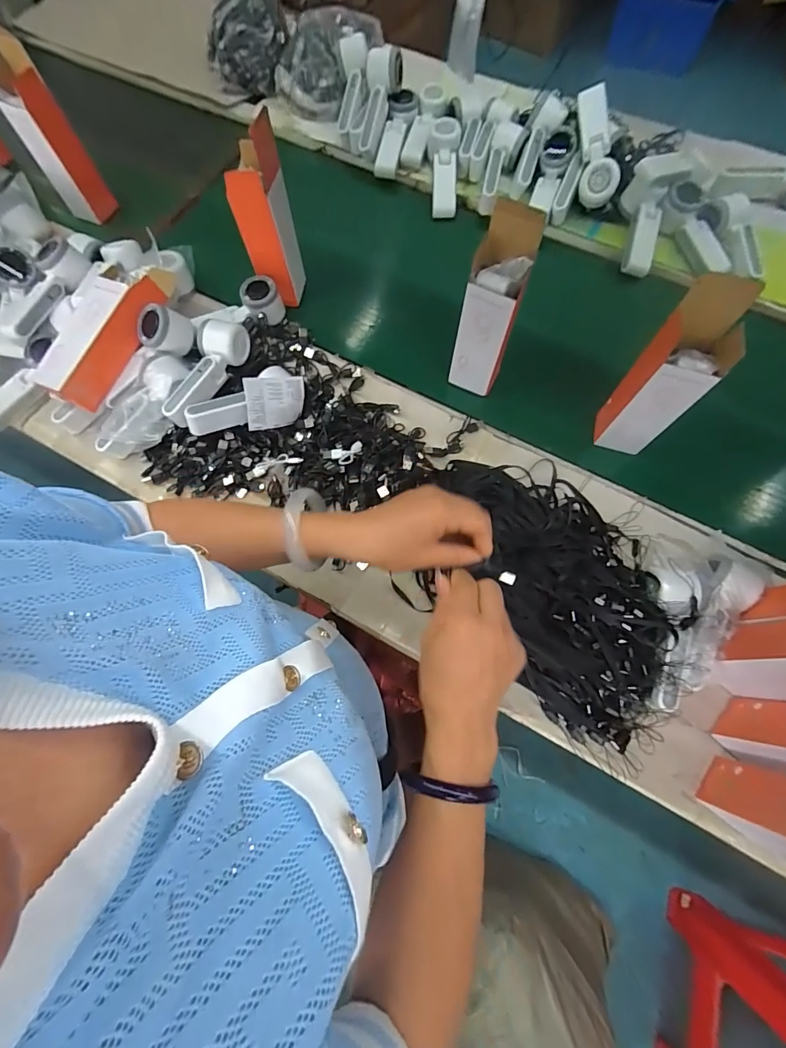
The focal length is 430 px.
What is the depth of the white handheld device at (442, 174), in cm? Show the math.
Edges: (446, 116), (439, 219)
Actual span ~ 18.5 cm
Apparent span = sqrt((446 - 439)**2 + (219 - 116)**2) = 103 px
Distance from the camera = focal length * actual span / apparent span = 430 * 18.5 / 103 = 77.2 cm
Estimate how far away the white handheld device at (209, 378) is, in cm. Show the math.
Edges: (233, 321), (182, 428)
Actual span ~ 17.1 cm
Apparent span = sqrt((233 - 182)**2 + (428 - 321)**2) = 119 px
Distance from the camera = focal length * actual span / apparent span = 430 * 17.1 / 119 = 61.8 cm
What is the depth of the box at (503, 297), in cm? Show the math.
Edges: (523, 203), (461, 389)
Actual span ~ 25.5 cm
Apparent span = sqrt((523 - 461)**2 + (389 - 203)**2) = 196 px
Distance from the camera = focal length * actual span / apparent span = 430 * 25.5 / 196 = 55.9 cm
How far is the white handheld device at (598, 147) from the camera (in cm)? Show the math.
Edges: (598, 83), (601, 208)
Actual span ~ 20.2 cm
Apparent span = sqrt((601 - 598)**2 + (208 - 83)**2) = 125 px
Distance from the camera = focal length * actual span / apparent span = 430 * 20.2 / 125 = 69.5 cm
